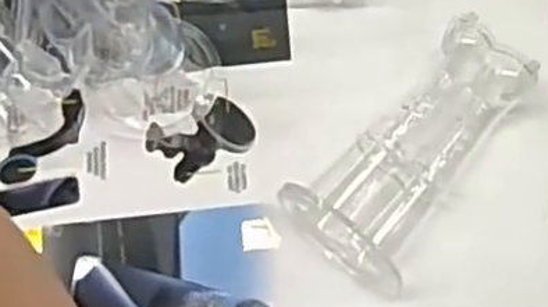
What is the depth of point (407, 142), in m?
0.415
